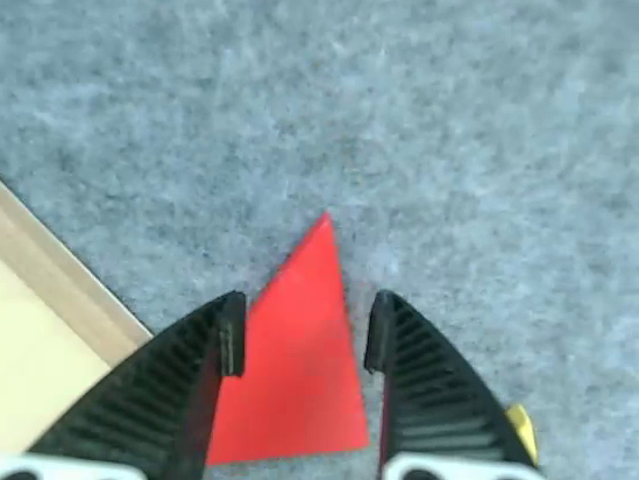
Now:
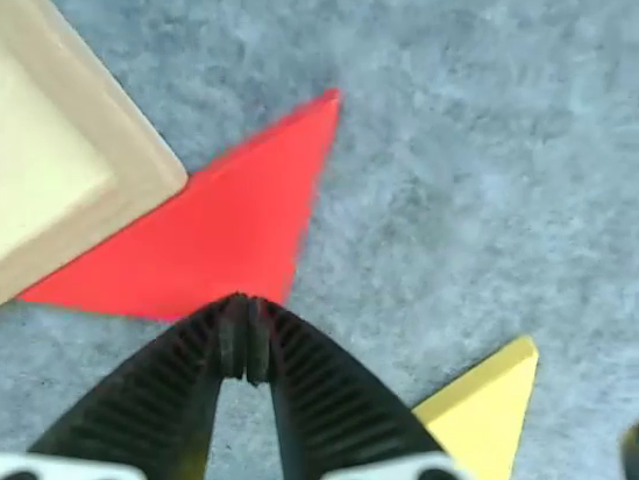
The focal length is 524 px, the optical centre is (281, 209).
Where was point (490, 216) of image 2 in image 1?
[435, 300]
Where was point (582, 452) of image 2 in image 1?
out of view
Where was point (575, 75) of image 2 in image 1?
[461, 165]
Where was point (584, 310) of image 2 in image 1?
[567, 373]
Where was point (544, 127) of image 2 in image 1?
[451, 214]
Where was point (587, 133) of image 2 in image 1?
[494, 210]
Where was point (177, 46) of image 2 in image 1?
[120, 215]
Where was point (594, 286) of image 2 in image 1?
[566, 347]
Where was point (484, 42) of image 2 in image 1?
[369, 157]
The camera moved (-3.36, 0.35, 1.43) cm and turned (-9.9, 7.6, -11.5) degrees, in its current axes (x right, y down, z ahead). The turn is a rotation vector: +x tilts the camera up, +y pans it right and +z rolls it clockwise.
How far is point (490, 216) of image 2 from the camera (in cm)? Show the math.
Match in image 1: (435, 300)
Lens distortion: small
Corrected for the turn = (435, 300) rotated by (9.9, -7.6, 11.5) degrees = (349, 228)
Shift in x = 349 − 490 = -141 px
Pixels from centre = 349 − 281 = 68 px
Depth = (focal length × move right − pixels from centre × move ahead) ÷ shift = (524 × (-3.36) − 68 × 1.43) ÷ (-141) = (-1760.64 − 97.24) ÷ (-141) = -1857.88 ÷ (-141) = 13.2 cm
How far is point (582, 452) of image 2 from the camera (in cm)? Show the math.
Match in image 1: out of view, so can't triangulate
Depth ≈ 17.6 cm
